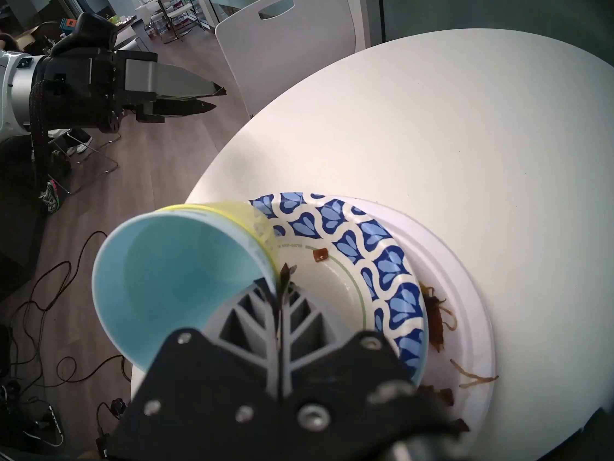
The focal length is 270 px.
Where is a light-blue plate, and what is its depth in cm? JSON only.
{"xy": [366, 277], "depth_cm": 19.0}
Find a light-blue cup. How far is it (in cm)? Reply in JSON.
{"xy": [167, 266], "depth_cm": 15.4}
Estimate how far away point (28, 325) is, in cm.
140.6
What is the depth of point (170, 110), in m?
0.31
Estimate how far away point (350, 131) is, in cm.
34.1
